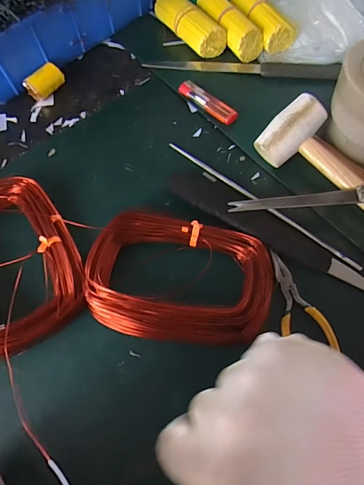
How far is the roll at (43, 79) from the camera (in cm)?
45.8
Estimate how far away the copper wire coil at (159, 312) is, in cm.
33.8
